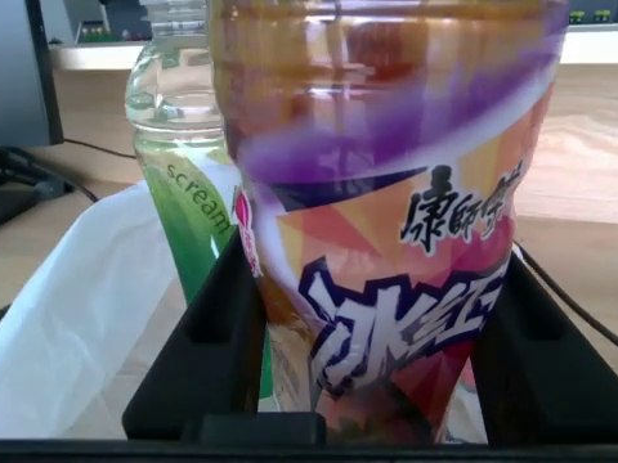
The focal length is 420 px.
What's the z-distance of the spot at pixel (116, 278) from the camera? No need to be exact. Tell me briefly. In this image, the depth of the spot at pixel (116, 278) is roughly 0.23 metres.
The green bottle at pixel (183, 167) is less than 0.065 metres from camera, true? no
